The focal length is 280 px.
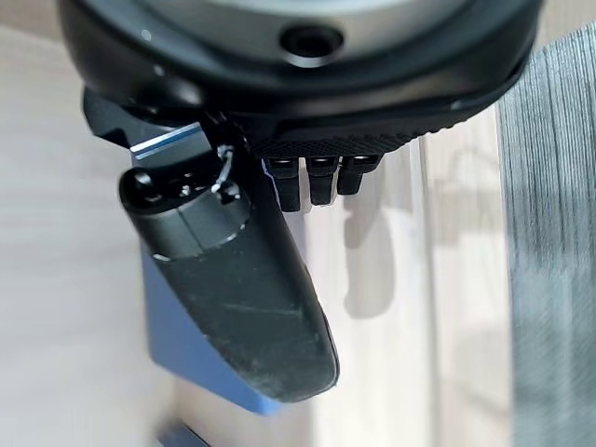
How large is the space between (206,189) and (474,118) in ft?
0.449

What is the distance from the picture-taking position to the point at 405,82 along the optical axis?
0.151ft

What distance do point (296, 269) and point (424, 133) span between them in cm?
4.6

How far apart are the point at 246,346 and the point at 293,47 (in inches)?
2.98

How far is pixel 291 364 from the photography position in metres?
0.092

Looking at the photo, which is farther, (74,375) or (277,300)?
(74,375)

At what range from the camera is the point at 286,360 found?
90 mm

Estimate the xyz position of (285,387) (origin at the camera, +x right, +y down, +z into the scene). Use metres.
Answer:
(-0.004, 0.054, 0.098)

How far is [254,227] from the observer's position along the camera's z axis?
0.215 ft

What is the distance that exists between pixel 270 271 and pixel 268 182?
23 mm

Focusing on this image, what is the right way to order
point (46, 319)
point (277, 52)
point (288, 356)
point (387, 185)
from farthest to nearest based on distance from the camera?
point (46, 319)
point (387, 185)
point (288, 356)
point (277, 52)

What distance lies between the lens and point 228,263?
0.066 m

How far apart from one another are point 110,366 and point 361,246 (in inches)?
13.42

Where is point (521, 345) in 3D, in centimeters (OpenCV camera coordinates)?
(17.7, 9.0, 22.1)

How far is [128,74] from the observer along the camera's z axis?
4.7 cm

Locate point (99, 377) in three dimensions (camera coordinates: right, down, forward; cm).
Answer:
(-22.9, 16.9, 32.5)

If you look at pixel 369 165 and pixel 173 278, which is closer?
pixel 173 278

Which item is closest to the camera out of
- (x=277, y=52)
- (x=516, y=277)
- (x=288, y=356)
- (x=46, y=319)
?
(x=277, y=52)

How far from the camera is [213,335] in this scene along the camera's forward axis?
0.080m

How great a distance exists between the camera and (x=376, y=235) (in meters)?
0.173

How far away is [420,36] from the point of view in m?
0.042
